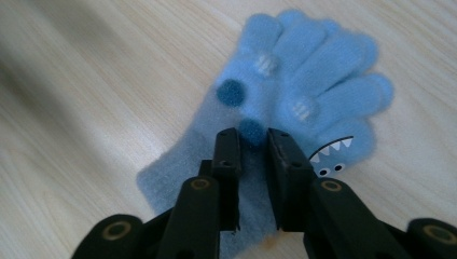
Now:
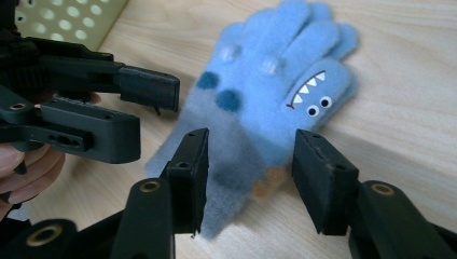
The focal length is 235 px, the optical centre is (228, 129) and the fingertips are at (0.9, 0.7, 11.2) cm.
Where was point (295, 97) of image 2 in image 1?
[314, 155]
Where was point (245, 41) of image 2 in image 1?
[284, 57]
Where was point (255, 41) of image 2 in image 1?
[297, 66]
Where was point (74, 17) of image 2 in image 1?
out of view
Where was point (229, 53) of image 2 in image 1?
[268, 67]
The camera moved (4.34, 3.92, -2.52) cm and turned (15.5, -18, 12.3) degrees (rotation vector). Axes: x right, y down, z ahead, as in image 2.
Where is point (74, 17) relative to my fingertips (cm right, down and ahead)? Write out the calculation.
Same point in image 1: out of view, so can't triangulate
Depth by eye: about 22.7 cm
Right of the camera = (x - centre x) * depth / focal length = (74 - 228) * 22.7 / 235 = -14.9 cm
Down from the camera = (y - centre y) * depth / focal length = (17 - 129) * 22.7 / 235 = -10.8 cm
Offset = (right, down, depth) - fingertips = (-14.9, -10.8, 22.7) - (0.9, 0.7, 11.2) = (-15.8, -11.5, 11.5) cm
Between the fingers? no
